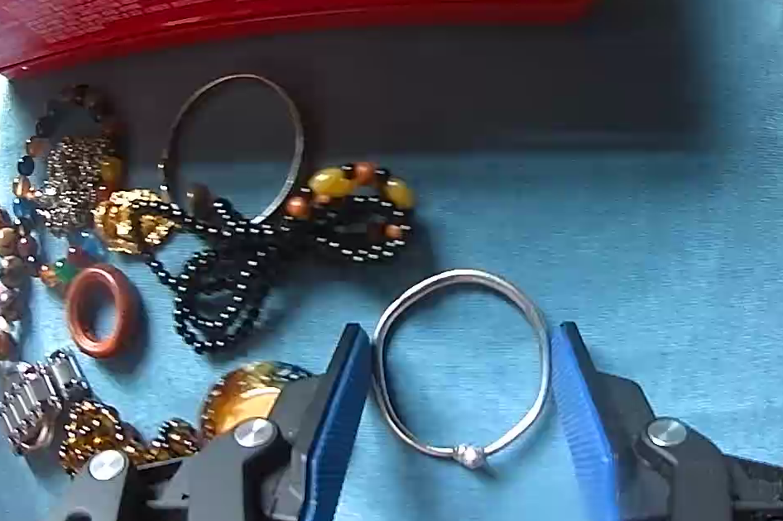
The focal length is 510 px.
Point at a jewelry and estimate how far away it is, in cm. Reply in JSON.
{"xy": [475, 458], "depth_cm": 11.6}
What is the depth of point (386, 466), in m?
0.120
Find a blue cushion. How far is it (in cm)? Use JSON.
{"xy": [631, 160], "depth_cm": 13.3}
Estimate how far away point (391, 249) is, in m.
0.118
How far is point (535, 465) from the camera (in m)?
0.118
